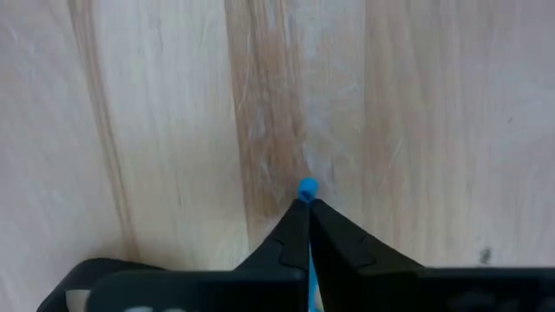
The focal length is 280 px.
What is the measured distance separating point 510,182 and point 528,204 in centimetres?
1.5

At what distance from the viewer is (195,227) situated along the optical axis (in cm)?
10.6

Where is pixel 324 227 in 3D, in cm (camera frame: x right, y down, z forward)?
(1.3, 2.0, 8.0)

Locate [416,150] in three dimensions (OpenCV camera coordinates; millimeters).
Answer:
(54, -3, 110)

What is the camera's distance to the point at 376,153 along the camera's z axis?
0.109 meters

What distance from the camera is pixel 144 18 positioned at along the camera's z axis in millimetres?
89

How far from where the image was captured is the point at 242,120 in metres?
0.100

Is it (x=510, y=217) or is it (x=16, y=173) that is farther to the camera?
(x=510, y=217)

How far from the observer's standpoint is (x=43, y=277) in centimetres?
10.4

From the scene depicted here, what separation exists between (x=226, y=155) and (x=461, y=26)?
0.098 m

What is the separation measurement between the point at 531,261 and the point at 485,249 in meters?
0.026

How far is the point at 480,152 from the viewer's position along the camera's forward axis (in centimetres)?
11.4

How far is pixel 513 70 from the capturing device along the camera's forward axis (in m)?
0.108

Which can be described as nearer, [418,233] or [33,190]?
[33,190]

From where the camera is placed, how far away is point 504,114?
0.366ft

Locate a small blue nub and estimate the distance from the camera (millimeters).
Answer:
(307,185), 107 millimeters

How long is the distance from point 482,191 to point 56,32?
0.168 metres
